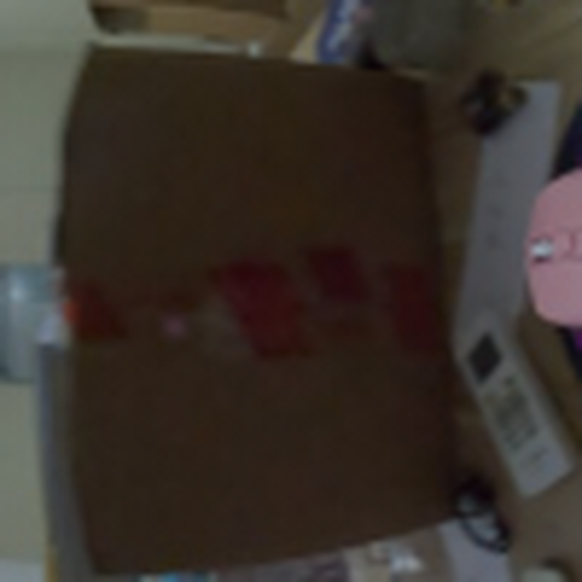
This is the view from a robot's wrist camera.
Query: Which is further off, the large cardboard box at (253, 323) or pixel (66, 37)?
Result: pixel (66, 37)
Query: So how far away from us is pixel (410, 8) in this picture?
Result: about 14.4 in
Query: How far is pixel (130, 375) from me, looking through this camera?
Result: about 13.4 in
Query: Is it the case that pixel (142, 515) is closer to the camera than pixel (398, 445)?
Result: yes
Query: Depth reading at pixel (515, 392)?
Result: about 12.4 in
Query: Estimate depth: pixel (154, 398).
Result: about 13.5 in
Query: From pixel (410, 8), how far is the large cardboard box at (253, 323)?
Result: about 11.1 in
